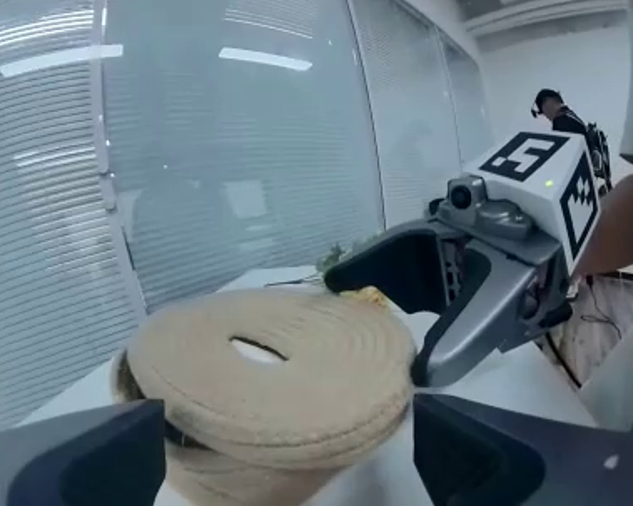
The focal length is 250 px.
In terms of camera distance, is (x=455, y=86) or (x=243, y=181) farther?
(x=455, y=86)

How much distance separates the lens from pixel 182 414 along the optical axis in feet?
0.266

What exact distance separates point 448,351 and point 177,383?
0.115 metres

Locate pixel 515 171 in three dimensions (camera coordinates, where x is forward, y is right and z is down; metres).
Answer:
(0.143, 0.132, -0.057)

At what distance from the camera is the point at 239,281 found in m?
0.722

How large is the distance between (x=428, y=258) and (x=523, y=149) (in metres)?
0.115

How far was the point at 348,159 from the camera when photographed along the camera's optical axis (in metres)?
1.064

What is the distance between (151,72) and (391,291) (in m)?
0.851

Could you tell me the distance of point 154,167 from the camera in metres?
0.609

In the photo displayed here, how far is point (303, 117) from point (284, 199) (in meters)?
0.332

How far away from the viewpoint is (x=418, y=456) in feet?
0.222

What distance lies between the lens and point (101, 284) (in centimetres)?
53.2

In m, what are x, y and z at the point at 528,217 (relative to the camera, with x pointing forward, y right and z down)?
(0.133, 0.132, -0.024)

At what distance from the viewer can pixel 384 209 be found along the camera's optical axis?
1.233 m

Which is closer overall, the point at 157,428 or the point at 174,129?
the point at 157,428

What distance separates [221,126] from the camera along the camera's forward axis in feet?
2.358

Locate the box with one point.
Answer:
[239, 486]

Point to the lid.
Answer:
(264, 363)

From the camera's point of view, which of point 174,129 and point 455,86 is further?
point 455,86
